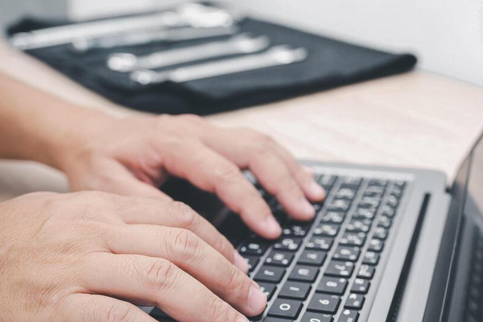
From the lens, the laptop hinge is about 51.2 centimetres away.
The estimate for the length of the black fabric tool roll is 38.6 centimetres.
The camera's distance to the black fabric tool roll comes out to 87.5 centimetres.
